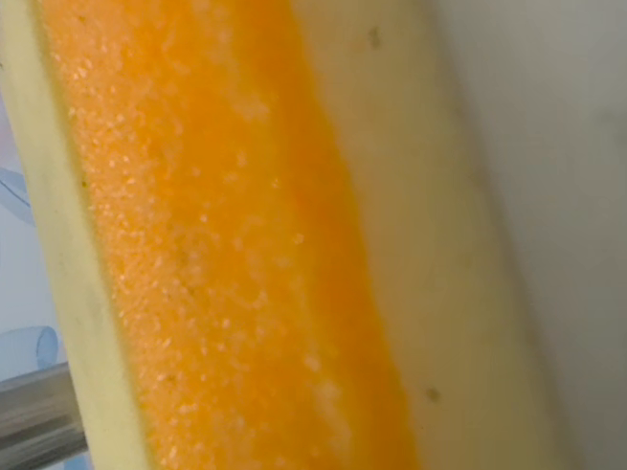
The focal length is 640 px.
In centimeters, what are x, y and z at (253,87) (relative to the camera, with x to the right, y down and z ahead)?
(-0.6, -1.3, 5.9)

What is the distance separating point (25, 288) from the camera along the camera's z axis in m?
0.53

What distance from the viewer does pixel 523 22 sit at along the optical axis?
0.06 metres

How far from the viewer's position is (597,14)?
0.05 meters

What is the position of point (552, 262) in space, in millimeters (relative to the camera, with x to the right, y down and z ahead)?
(20, 2, 57)

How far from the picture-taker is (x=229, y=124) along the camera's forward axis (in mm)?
63

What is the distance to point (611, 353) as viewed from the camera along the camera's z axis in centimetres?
5.5

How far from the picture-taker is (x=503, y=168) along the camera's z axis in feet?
0.20

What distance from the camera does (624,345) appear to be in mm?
53

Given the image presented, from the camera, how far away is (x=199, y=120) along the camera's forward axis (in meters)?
0.07

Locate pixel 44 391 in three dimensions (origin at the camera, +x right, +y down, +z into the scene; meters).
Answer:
(-0.078, 0.042, 0.179)

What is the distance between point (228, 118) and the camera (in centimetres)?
6.4
